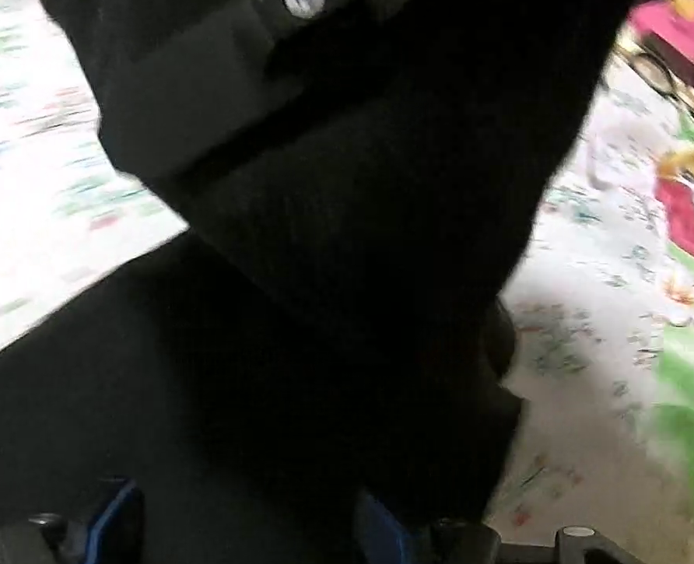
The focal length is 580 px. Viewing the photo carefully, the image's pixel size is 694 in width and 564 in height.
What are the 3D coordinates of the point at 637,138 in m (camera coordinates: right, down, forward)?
(0.233, -0.118, 0.408)

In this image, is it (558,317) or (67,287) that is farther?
(558,317)

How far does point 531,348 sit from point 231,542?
5.92 inches

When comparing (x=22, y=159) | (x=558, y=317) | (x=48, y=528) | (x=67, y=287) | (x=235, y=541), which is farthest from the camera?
(x=558, y=317)

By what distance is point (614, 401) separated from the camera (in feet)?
0.765

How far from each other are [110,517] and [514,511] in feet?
0.460

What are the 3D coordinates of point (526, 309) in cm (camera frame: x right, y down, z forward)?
(8.0, 1.0, 24.9)

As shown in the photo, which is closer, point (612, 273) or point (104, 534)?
point (104, 534)

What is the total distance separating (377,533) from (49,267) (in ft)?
0.484

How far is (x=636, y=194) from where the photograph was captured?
0.350 meters

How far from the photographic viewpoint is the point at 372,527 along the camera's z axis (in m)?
0.119

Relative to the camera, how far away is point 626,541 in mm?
192

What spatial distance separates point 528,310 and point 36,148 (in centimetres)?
22.8

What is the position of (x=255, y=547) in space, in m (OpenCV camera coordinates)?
(-0.023, 0.070, 0.140)

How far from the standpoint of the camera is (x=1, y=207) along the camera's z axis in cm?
19.9

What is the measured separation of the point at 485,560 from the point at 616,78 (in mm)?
523

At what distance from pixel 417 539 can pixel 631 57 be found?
60.6 cm

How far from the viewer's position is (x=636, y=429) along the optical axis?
22.8 cm

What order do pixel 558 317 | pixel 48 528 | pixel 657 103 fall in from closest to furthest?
pixel 48 528, pixel 558 317, pixel 657 103

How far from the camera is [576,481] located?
0.660ft

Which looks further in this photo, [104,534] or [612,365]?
[612,365]

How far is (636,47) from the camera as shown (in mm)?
575

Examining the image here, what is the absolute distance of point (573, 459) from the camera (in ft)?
0.679
